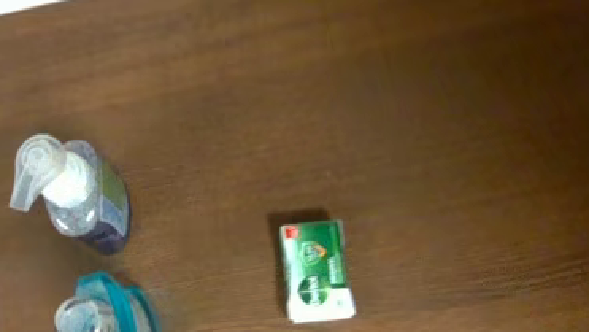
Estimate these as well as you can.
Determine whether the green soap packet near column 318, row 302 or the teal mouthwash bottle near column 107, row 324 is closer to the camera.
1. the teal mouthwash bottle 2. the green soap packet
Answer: 1.
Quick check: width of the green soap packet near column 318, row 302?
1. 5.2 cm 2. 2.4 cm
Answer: 1.
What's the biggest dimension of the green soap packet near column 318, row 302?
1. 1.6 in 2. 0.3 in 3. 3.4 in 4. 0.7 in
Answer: 3.
